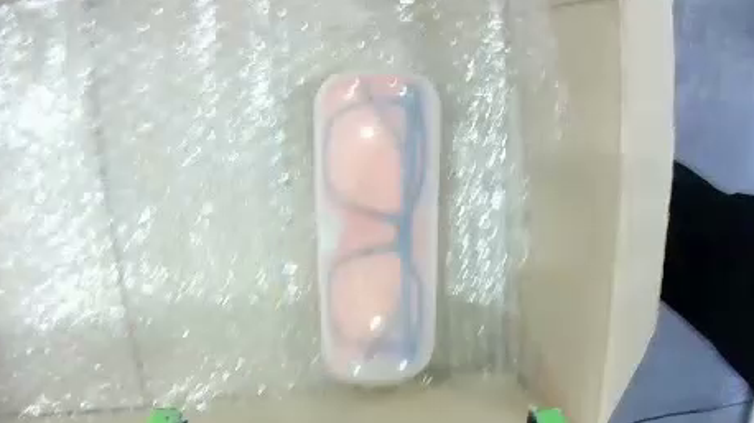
(1) What's the pink case's width? Reply in plain English.
Solution: 2.3 inches wide.
(2) So how far away from us is the pink case in this picture? Reply in plain English.
Solution: I'd estimate 11.5 inches.
(3) how long is the pink case actually, not in the image
Reply in plain English.
Solution: I'd put the pink case at 6.1 inches.
